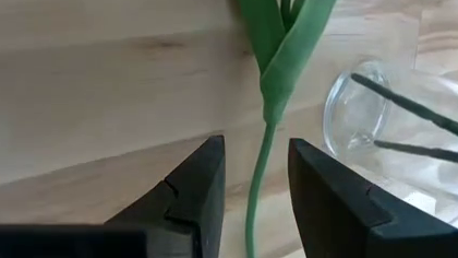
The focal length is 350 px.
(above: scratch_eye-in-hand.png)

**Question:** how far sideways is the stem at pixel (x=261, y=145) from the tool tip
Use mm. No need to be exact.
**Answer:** right by 6

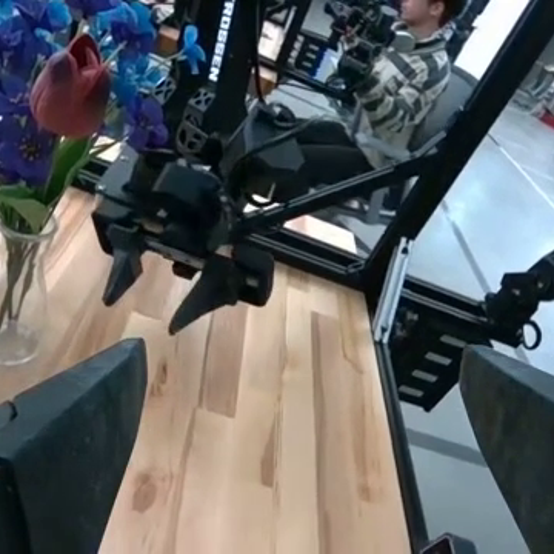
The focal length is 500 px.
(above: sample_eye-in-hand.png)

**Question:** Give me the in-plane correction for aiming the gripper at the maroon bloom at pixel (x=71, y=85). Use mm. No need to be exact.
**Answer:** left by 115; up by 63

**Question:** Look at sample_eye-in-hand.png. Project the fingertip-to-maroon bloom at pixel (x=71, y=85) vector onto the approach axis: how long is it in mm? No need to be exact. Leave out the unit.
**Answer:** 191

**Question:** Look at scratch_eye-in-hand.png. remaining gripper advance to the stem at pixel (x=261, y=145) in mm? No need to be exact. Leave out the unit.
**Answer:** 57

